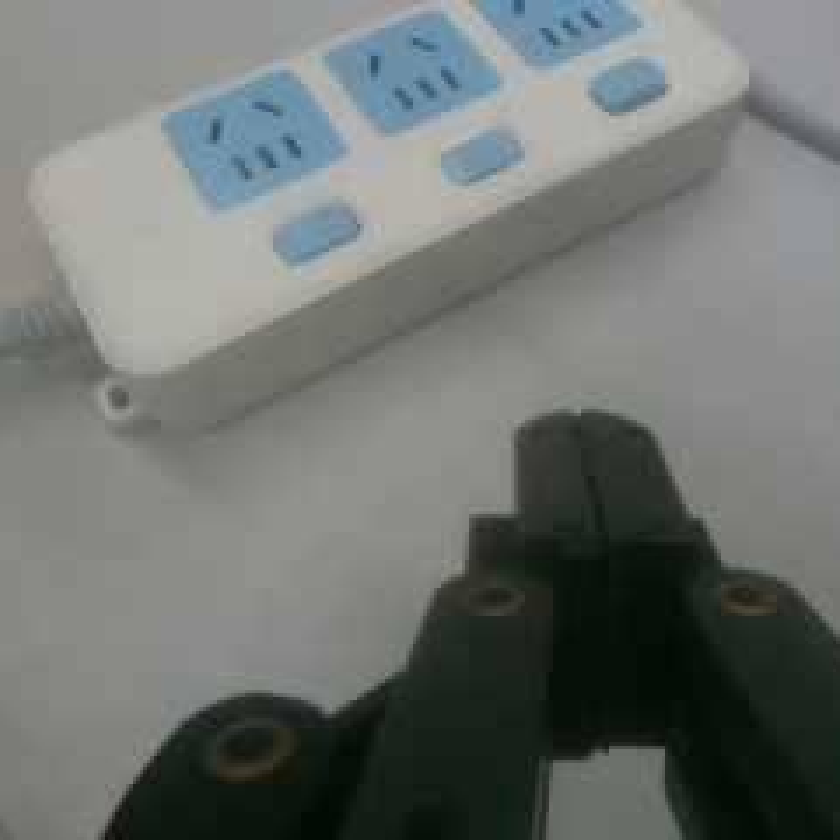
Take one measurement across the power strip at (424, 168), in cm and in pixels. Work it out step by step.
Actual size ~ 16.5 cm
Edges: (81, 310), (725, 45)
Apparent size = sqrt((725 - 81)**2 + (310 - 45)**2) = 696 px
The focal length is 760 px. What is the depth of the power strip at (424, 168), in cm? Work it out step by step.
Depth = focal length * actual size / apparent size = 760 * 16.5 / 696 = 18.0 cm
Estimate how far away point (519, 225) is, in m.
0.179
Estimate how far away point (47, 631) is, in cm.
15.8
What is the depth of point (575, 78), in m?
0.187
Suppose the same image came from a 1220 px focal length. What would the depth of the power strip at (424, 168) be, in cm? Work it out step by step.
Depth = focal length * actual size / apparent size = 1220 * 16.5 / 696 = 28.9 cm
